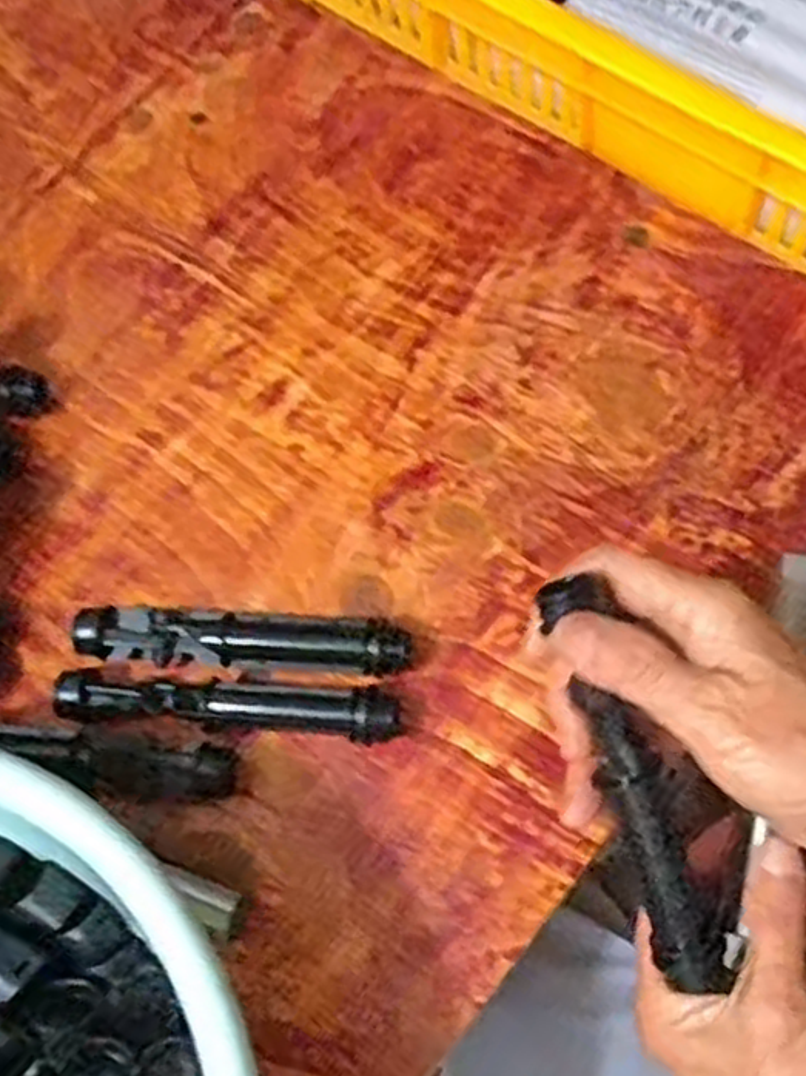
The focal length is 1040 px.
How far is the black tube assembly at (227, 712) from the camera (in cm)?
44.4
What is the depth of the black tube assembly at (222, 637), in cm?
45.0
